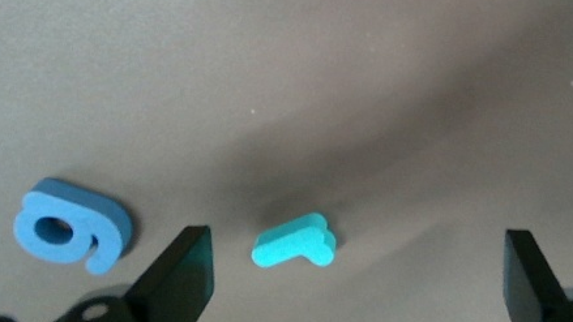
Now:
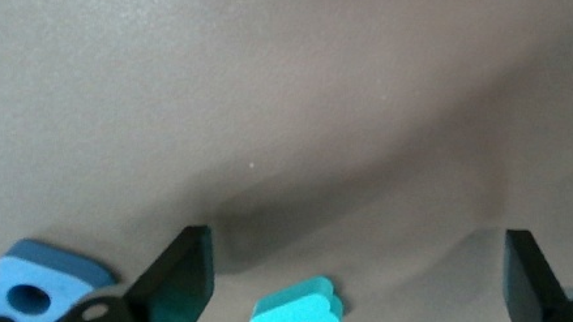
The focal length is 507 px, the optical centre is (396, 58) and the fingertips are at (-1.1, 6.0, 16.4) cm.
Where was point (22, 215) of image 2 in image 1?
[46, 156]
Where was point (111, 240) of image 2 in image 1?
[126, 179]
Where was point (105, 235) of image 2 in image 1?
[120, 174]
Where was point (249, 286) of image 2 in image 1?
[251, 221]
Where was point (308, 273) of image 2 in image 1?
[304, 210]
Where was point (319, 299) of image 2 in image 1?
[314, 232]
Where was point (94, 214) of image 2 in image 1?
[110, 155]
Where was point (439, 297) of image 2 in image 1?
[424, 233]
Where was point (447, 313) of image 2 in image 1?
[431, 247]
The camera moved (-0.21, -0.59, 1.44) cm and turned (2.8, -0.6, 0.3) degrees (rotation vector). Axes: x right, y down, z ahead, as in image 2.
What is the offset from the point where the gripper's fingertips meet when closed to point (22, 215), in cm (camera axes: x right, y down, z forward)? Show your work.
Match in image 1: (46, 156)
Lens distortion: small
Without the rotation = (46, 156) rotated by (-2.8, 0.6, -0.3) degrees = (51, 183)
Shift in y = 183 - 215 = -32 px
Pixels from centre = 183 - 58 = 125 px
Depth = (focal length × move down - pixels from centre × move ahead) / shift = (507 × (-0.59) - 125 × 1.44) / (-32) = (-299.13 - 180) / (-32) = -479.13 / (-32) = 15.0 cm
Right of the camera = (x - centre x) × depth / focal length = (22 - 396) × 15.0 / 507 = -11.1 cm
Down from the camera = (y - centre y) × depth / focal length = (215 - 58) × 15.0 / 507 = 4.6 cm
From the fingertips = (right, down, depth) - fingertips = (-11.1, 4.6, 15.0) - (-1.1, 6.0, 16.4) = (-10.0, -1.4, -1.4) cm
Would the fingertips close on that exact spot? no
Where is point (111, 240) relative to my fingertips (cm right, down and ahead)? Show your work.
Match in image 1: (126, 179)
Lens distortion: small
Without the rotation = (126, 179) rotated by (-2.8, 0.6, -0.3) degrees = (130, 206)
Shift in y = 206 - 240 = -34 px
Pixels from centre = 206 - 58 = 148 px
Depth = (focal length × move down - pixels from centre × move ahead) / shift = (507 × (-0.59) - 148 × 1.44) / (-34) = (-299.13 - 213.12) / (-34) = -512.25 / (-34) = 15.1 cm
Right of the camera = (x - centre x) × depth / focal length = (111 - 396) × 15.1 / 507 = -8.5 cm
Down from the camera = (y - centre y) × depth / focal length = (240 - 58) × 15.1 / 507 = 5.4 cm
From the fingertips = (right, down, depth) - fingertips = (-8.5, 5.4, 15.1) - (-1.1, 6.0, 16.4) = (-7.4, -0.6, -1.3) cm
Would the fingertips close on that exact spot? no
